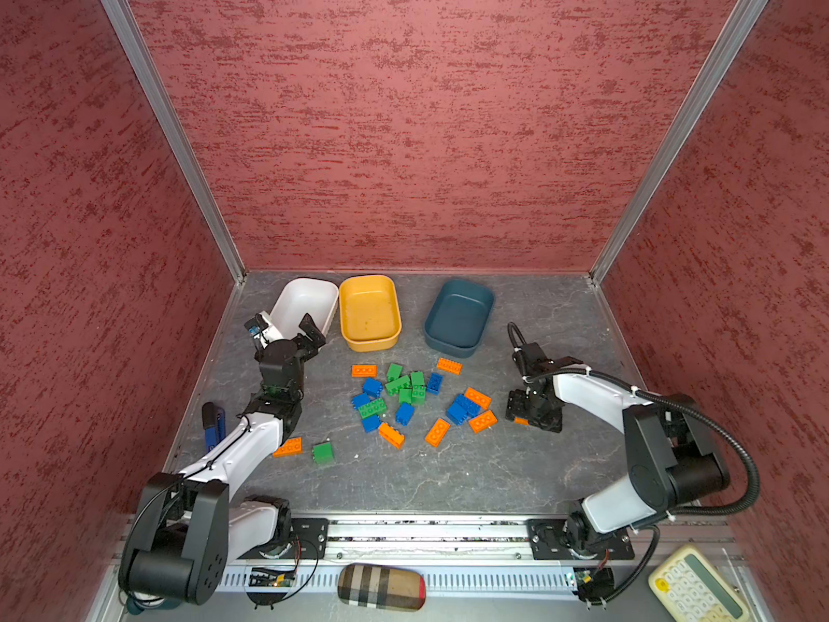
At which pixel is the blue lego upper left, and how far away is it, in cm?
(371, 386), 95.9 cm
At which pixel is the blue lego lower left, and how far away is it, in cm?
(369, 425), 90.9 cm
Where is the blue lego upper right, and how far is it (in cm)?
(436, 380), 97.2 cm
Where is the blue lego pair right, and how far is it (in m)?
(461, 409), 0.913 m
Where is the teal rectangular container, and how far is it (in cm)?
(455, 321), 113.5 cm
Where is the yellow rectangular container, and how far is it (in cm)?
(369, 321), 110.6 cm
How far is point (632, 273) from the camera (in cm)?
110.5
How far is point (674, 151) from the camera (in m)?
0.929
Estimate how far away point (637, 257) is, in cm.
108.3
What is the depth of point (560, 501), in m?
0.808
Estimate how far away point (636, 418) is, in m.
0.472
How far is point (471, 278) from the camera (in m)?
1.232
